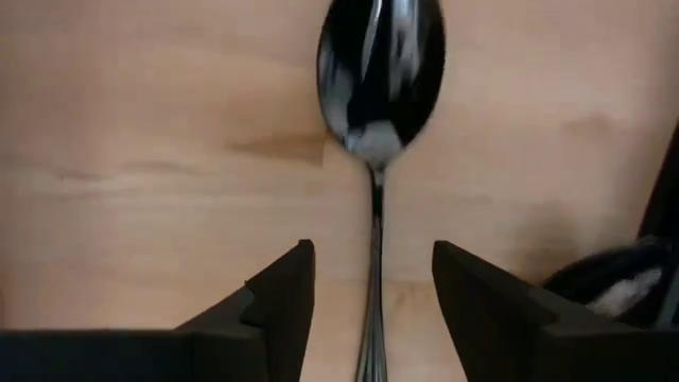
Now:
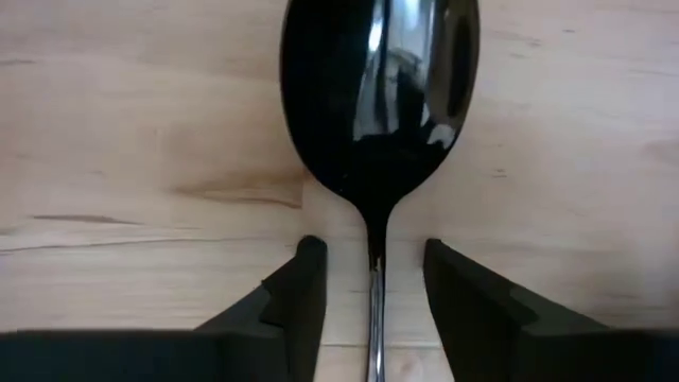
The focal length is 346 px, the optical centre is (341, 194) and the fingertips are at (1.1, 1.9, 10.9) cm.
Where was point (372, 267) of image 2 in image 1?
[373, 220]
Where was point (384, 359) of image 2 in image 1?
[382, 304]
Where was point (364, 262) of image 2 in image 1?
[367, 211]
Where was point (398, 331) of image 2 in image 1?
[392, 268]
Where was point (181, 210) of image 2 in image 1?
[231, 163]
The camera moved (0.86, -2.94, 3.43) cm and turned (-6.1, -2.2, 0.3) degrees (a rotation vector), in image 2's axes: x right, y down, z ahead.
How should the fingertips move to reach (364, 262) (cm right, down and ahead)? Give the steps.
Match in image 1: (367, 211)
Lens distortion: small
Without the rotation = (367, 211) rotated by (6.1, 2.2, -0.3) degrees = (380, 174)
Shift in y = 174 - 262 = -88 px
Pixels from centre = 174 - 194 = -20 px
Depth = (focal length * move down - pixels from centre * move ahead) / shift = (346 * (-2.94) - (-20) * 3.43) / (-88) = (-1017.24 - (-68.6)) / (-88) = -948.64 / (-88) = 10.8 cm
Right of the camera = (x - centre x) * depth / focal length = (364 - 341) * 10.8 / 346 = 0.7 cm
Down from the camera = (y - centre y) * depth / focal length = (262 - 194) * 10.8 / 346 = 2.1 cm
From the fingertips = (right, down, depth) - fingertips = (0.7, 2.1, 10.8) - (1.1, 1.9, 10.9) = (-0.4, 0.2, -0.1) cm
If I closed now, would that point be between the fingertips? yes
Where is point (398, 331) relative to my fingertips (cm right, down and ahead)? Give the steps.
Match in image 1: (392, 268)
Lens distortion: small
Without the rotation = (392, 268) rotated by (6.1, 2.2, -0.3) degrees = (405, 230)
Shift in y = 230 - 331 = -101 px
Pixels from centre = 230 - 194 = 36 px
Depth = (focal length * move down - pixels from centre * move ahead) / shift = (346 * (-2.94) - 36 * 3.43) / (-101) = (-1017.24 - 123.48) / (-101) = -1140.72 / (-101) = 11.3 cm
Right of the camera = (x - centre x) * depth / focal length = (398 - 341) * 11.3 / 346 = 1.9 cm
Down from the camera = (y - centre y) * depth / focal length = (331 - 194) * 11.3 / 346 = 4.5 cm
From the fingertips = (right, down, depth) - fingertips = (1.9, 4.5, 11.3) - (1.1, 1.9, 10.9) = (0.8, 2.6, 0.4) cm
If I closed now, would that point be between the fingertips? no
